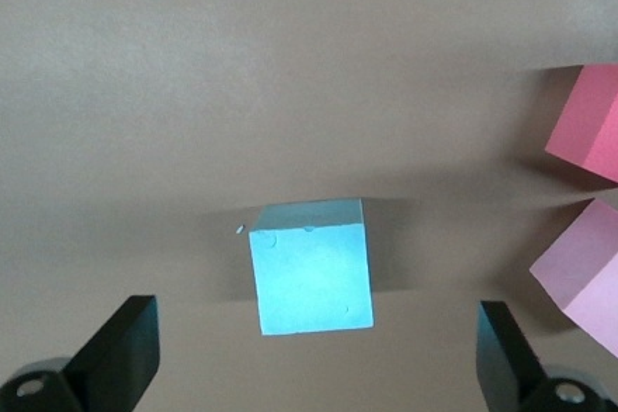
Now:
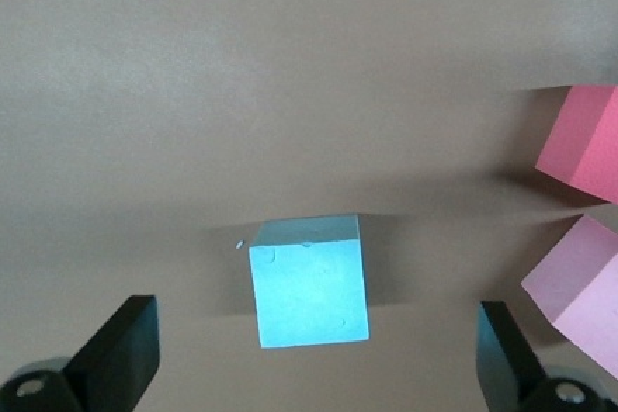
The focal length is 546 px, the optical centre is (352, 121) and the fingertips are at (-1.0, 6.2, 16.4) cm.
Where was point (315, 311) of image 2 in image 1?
[317, 297]
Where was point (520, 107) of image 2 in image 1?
[530, 88]
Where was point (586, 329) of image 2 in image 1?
[597, 316]
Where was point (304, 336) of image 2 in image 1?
[306, 323]
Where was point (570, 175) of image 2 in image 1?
[583, 157]
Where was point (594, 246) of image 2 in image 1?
[607, 231]
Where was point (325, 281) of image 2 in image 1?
[328, 267]
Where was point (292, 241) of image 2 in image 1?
[294, 225]
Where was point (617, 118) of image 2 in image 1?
out of view
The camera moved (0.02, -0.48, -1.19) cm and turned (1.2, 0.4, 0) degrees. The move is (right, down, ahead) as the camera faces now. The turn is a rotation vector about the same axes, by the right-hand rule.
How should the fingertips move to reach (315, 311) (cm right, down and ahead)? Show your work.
Match in image 1: (317, 297)
Lens distortion: small
Corrected for the turn = (317, 297) rotated by (-1.2, -0.4, 0) degrees = (313, 310)
Shift in x = 313 - 315 = -2 px, too small to triangulate
Estimated depth ~ 30.4 cm
Right of the camera = (x - centre x) * depth / focal length = (315 - 352) * 30.4 / 546 = -2.1 cm
Down from the camera = (y - centre y) * depth / focal length = (311 - 121) * 30.4 / 546 = 10.6 cm
Offset = (right, down, depth) - fingertips = (-2.1, 10.6, 30.4) - (-1.0, 6.2, 16.4) = (-1.1, 4.4, 14.0) cm
Would closing now pinch that exact spot? no
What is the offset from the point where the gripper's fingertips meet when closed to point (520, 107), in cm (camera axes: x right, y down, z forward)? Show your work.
Match in image 1: (530, 88)
Lens distortion: small
Corrected for the turn = (530, 88) rotated by (-1.2, -0.4, 0) degrees = (526, 100)
Shift in y = 100 - 107 = -7 px, too small to triangulate
Estimated depth ~ 35.3 cm
Right of the camera = (x - centre x) * depth / focal length = (520 - 352) * 35.3 / 546 = 10.9 cm
Down from the camera = (y - centre y) * depth / focal length = (107 - 121) * 35.3 / 546 = -0.9 cm
Offset = (right, down, depth) - fingertips = (10.9, -0.9, 35.3) - (-1.0, 6.2, 16.4) = (11.9, -7.1, 18.9) cm
Would closing now pinch that exact spot? no
